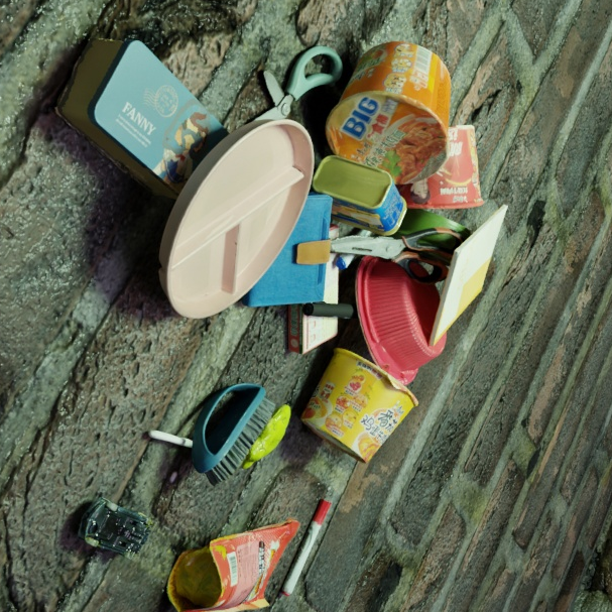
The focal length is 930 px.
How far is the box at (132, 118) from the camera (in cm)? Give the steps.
Edges: (79, 59), (202, 160)
Real span across the line of sight ~ 14.7 cm
Apparent span = sqrt((202 - 79)**2 + (160 - 59)**2) = 159 px
Depth = focal length * real span / apparent span = 930 * 14.7 / 159 = 86.0 cm
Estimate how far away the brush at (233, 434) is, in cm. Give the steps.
Edges: (257, 384), (201, 473)
Real span across the line of sight ~ 12.3 cm
Apparent span = sqrt((257 - 201)**2 + (473 - 384)**2) = 105 px
Depth = focal length * real span / apparent span = 930 * 12.3 / 105 = 108.9 cm
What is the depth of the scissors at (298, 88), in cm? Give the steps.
Edges: (253, 120), (340, 57)
Real span across the line of sight ~ 12.6 cm
Apparent span = sqrt((340 - 253)**2 + (120 - 57)**2) = 107 px
Depth = focal length * real span / apparent span = 930 * 12.6 / 107 = 109.5 cm
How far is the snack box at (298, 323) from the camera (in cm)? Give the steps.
Edges: (331, 258), (290, 352)
Real span across the line of sight ~ 13.1 cm
Apparent span = sqrt((331 - 290)**2 + (352 - 258)**2) = 103 px
Depth = focal length * real span / apparent span = 930 * 13.1 / 103 = 118.3 cm
